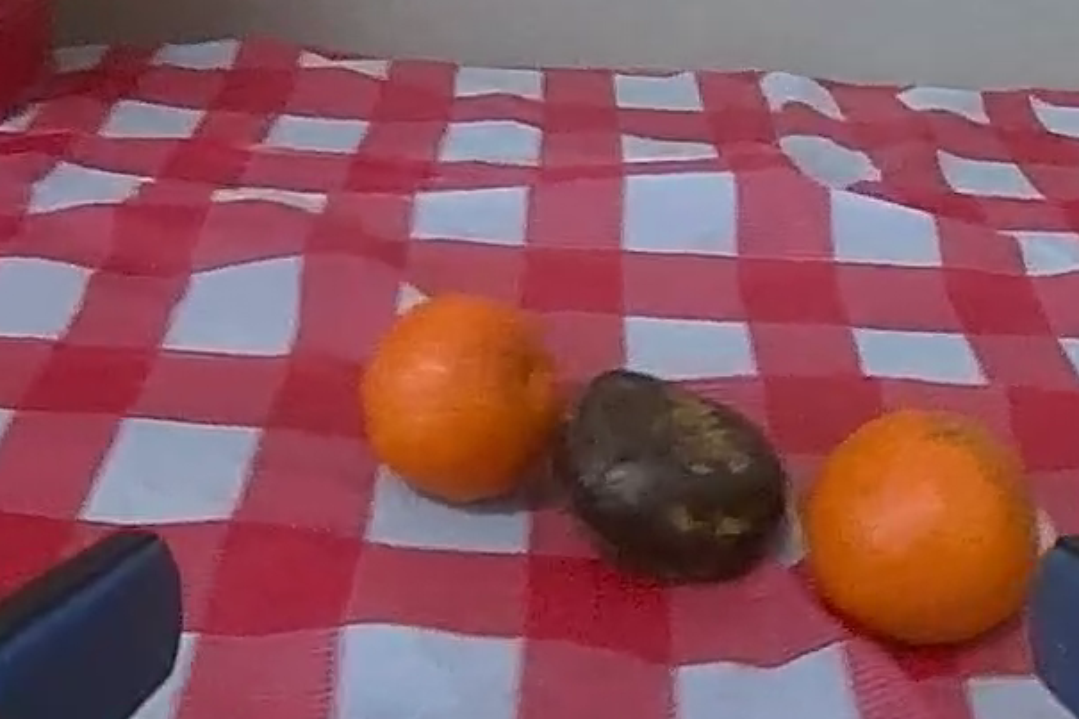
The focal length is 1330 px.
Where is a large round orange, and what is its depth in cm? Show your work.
Pixel: (919, 514)
Edges: (803, 527), (1035, 527)
Apparent size = 1035 − 803 = 232 px
Actual size ≈ 4.0 cm
Depth = focal length × actual size / apparent size = 1330 × 4.0 / 232 = 22.9 cm
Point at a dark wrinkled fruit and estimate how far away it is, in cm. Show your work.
Pixel: (671, 482)
Edges: (560, 434), (777, 531)
Apparent size = √((777 − 560)² + (531 − 434)²) = 238 px
Actual size ≈ 4.3 cm
Depth = focal length × actual size / apparent size = 1330 × 4.3 / 238 = 24.0 cm
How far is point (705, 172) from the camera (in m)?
0.380
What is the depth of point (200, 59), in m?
0.465
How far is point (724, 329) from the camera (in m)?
0.325
